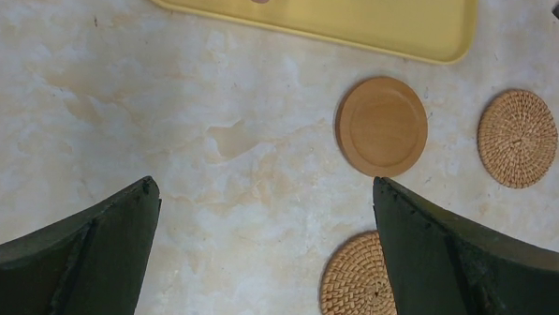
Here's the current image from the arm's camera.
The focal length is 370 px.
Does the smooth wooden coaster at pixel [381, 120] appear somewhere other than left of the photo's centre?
Yes
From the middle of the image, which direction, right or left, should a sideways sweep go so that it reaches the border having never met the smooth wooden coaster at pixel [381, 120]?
Left
